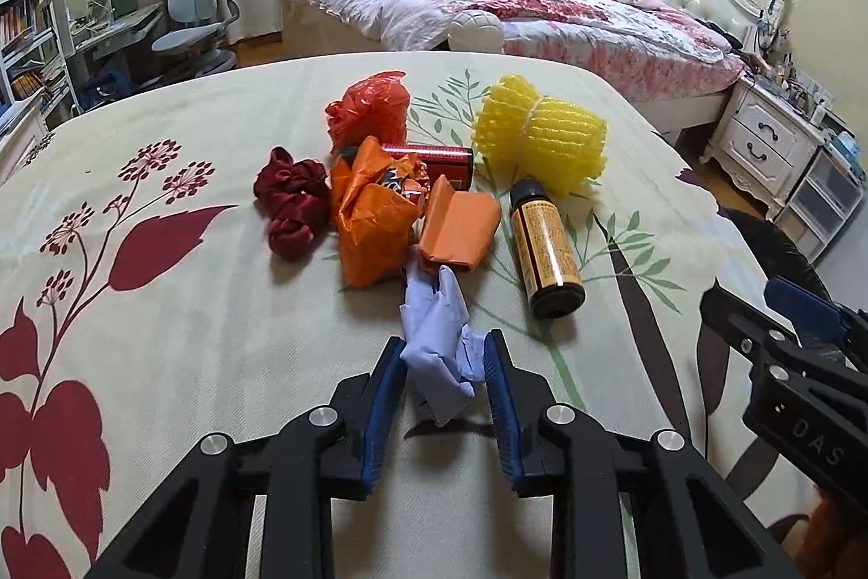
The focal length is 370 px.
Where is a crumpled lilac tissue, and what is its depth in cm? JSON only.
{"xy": [440, 339], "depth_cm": 10.3}
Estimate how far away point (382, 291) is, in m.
0.152
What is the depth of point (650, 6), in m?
1.251
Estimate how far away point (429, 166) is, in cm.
18.2
